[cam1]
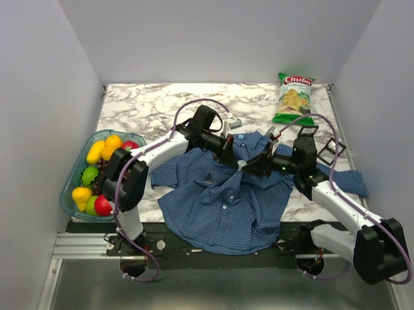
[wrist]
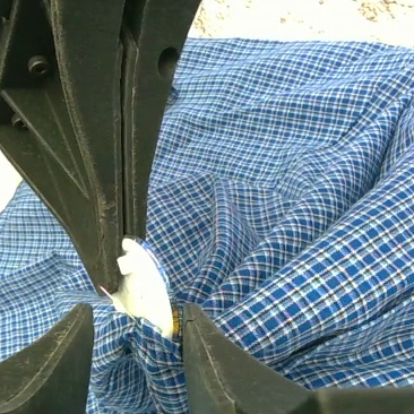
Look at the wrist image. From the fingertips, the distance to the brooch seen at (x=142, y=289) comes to 0.8 centimetres.
